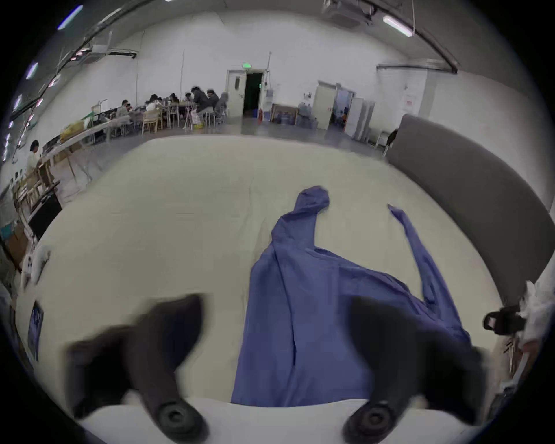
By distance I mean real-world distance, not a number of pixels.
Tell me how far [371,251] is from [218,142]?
1008mm

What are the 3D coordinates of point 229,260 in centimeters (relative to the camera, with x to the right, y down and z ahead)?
(-8.7, 6.8, 28.6)

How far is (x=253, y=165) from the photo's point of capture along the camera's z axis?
25.10 inches

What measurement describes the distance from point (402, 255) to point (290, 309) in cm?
31.2

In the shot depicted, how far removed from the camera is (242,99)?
527.2 cm

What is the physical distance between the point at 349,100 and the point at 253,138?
736.2 cm

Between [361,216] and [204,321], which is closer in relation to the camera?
[204,321]

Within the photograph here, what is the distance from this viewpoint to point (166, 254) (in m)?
0.273

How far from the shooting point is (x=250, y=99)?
18.080 ft

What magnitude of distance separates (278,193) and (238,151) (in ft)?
1.488

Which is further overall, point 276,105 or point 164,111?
point 276,105

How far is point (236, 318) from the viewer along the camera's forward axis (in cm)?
20.7

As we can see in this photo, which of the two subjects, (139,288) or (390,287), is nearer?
(139,288)

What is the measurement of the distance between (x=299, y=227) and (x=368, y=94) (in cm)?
835.2

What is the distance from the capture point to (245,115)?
5.933 metres

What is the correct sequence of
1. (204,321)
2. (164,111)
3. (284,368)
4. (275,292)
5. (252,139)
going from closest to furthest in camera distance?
(284,368), (204,321), (275,292), (252,139), (164,111)

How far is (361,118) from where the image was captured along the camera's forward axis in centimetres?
500.9

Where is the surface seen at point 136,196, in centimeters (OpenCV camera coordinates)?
(-47.5, -8.8, 41.2)

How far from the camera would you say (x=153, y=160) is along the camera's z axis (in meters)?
0.671

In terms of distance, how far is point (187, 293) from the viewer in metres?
0.224

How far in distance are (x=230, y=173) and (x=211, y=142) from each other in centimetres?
52.2

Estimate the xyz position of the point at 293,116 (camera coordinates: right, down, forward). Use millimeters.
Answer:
(614, -4051, 5393)

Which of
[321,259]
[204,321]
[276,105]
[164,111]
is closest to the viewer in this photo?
[204,321]
